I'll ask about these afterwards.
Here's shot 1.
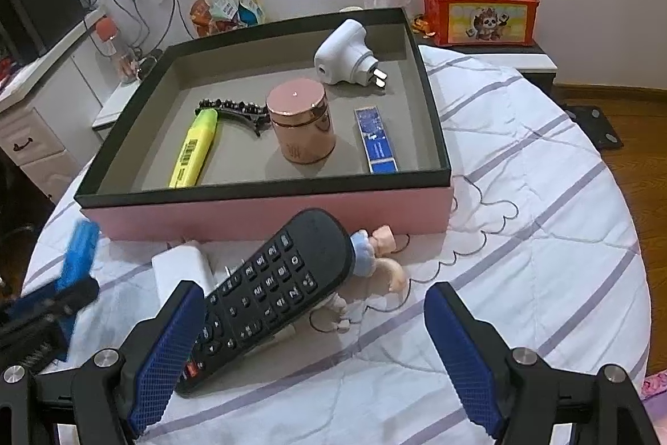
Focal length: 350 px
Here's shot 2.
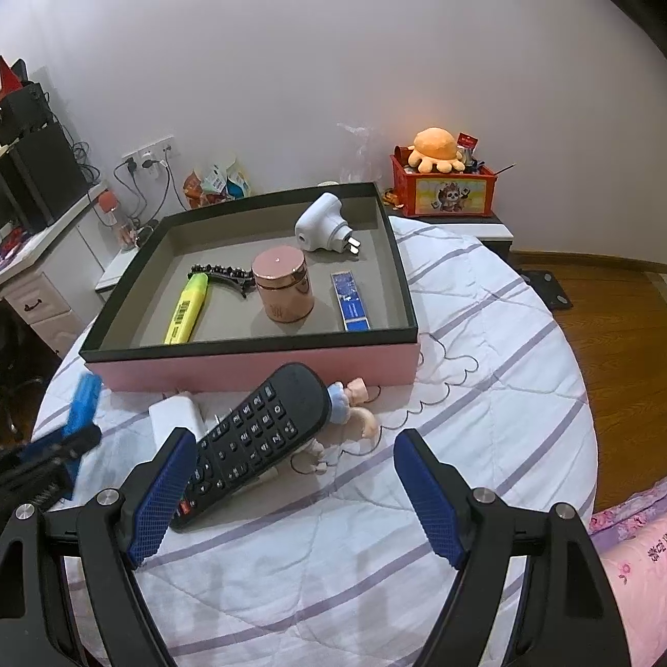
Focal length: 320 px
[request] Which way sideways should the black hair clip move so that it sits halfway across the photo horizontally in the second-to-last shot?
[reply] right
